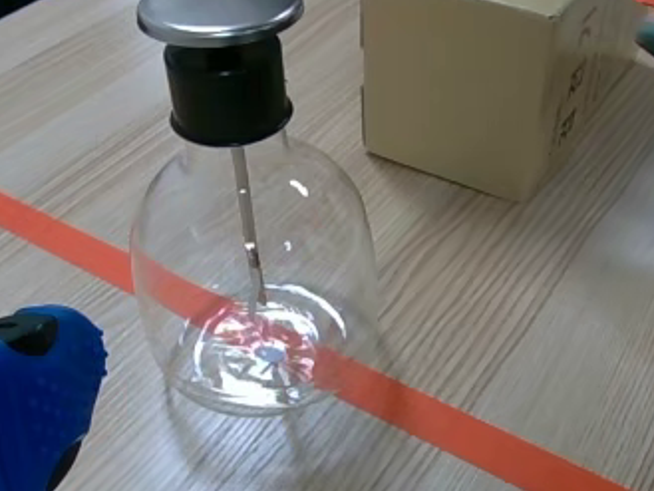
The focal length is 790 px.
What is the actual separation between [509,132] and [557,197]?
49mm

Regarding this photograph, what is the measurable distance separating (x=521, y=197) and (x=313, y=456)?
181 mm

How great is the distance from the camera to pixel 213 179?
26.1 cm

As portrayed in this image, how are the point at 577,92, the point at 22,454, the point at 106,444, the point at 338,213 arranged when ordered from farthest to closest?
the point at 577,92 > the point at 106,444 > the point at 338,213 > the point at 22,454

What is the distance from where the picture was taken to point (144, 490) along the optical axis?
0.288m

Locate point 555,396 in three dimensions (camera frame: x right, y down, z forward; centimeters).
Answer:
(9.2, 6.1, 30.8)

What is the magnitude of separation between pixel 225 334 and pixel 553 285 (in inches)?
6.29

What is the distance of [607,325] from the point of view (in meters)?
0.335

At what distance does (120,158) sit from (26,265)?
93 millimetres

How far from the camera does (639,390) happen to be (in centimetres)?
30.6

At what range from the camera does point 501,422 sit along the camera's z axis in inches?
11.82

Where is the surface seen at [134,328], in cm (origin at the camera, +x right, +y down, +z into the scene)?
(-8.6, 3.8, 35.1)

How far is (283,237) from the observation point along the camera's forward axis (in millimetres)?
269

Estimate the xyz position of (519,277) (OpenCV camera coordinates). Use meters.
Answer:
(0.089, 0.015, 0.361)

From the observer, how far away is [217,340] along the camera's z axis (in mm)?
281

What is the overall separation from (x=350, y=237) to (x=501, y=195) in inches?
5.82

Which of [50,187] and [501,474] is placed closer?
[501,474]

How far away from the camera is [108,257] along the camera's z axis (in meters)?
0.389

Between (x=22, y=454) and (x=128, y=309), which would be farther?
(x=128, y=309)

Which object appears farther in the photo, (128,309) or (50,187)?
(50,187)

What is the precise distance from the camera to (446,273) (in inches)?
14.42

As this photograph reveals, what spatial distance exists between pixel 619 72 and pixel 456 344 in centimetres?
24.0

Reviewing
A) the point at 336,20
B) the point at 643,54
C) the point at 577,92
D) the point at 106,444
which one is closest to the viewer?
the point at 106,444
